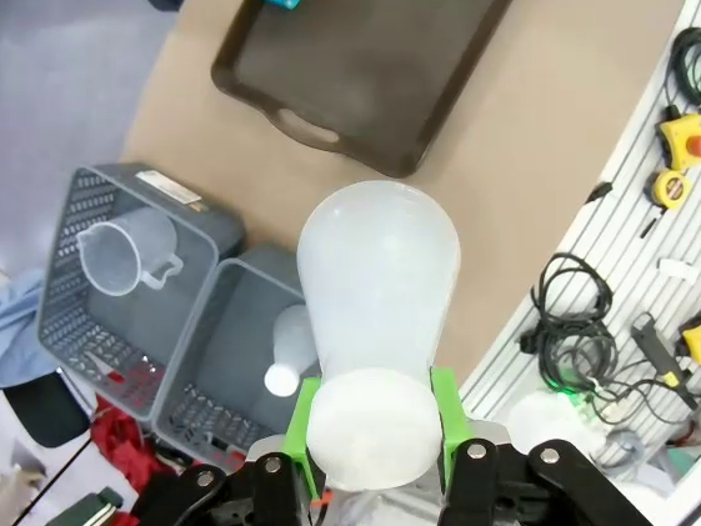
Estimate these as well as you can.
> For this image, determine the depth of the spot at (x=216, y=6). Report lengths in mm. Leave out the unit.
515
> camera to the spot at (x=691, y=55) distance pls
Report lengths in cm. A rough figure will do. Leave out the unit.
55
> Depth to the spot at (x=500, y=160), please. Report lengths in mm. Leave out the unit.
542
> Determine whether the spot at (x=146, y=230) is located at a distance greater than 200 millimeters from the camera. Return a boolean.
true
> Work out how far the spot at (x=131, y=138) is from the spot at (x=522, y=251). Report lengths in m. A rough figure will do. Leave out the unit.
0.56
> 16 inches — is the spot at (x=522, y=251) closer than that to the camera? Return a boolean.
false
